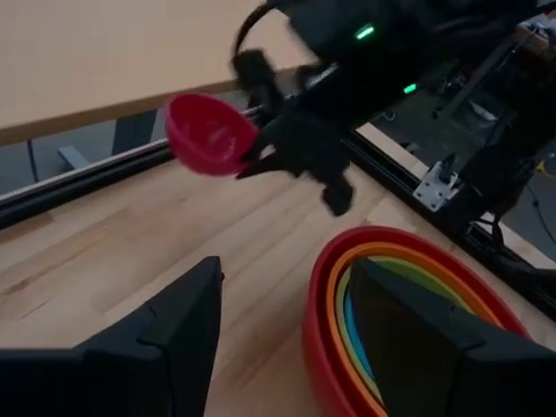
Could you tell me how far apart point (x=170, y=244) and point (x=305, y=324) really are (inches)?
7.2 inches
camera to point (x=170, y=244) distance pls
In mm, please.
421 millimetres
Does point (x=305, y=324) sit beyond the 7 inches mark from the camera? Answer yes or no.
Yes
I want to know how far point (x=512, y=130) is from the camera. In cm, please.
53.9 centimetres
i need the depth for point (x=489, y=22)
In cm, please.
29.0 centimetres
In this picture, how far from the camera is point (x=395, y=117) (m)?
3.113 metres
